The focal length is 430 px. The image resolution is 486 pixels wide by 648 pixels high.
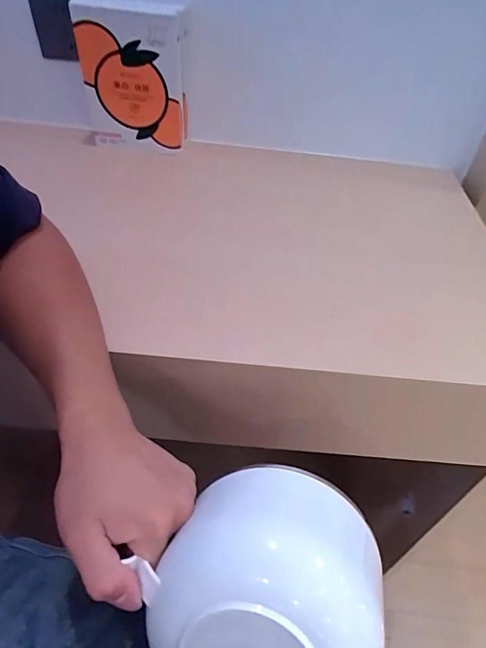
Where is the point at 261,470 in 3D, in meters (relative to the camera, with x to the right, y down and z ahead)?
(0.014, 0.108, 0.315)

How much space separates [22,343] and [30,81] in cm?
52.8

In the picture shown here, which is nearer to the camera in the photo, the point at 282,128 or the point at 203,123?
the point at 282,128

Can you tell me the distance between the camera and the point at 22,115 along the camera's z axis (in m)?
0.733

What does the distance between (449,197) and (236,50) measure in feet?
1.295

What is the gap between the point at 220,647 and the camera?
0.247 meters

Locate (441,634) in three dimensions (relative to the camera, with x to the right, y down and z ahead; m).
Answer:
(0.448, 0.700, 0.946)

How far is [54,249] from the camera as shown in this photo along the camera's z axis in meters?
0.389

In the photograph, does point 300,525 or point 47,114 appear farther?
point 47,114

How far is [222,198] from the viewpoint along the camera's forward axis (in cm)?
71.3

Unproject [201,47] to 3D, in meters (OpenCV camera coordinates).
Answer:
(-0.060, -0.405, 0.637)

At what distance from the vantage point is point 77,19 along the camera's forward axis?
0.593m

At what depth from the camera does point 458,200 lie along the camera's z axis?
2.241ft

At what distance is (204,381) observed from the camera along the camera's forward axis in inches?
16.99

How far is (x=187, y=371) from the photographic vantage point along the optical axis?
0.420 metres

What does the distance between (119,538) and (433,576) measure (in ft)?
3.425

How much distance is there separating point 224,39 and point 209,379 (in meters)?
0.451

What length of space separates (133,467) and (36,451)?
0.882 m

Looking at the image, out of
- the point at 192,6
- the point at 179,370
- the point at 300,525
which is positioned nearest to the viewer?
the point at 300,525

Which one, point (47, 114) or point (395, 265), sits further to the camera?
point (47, 114)

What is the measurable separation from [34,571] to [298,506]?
231mm

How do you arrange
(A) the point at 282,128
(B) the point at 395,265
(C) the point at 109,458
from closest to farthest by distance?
(C) the point at 109,458 < (B) the point at 395,265 < (A) the point at 282,128

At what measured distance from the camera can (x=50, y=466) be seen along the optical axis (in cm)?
103.1
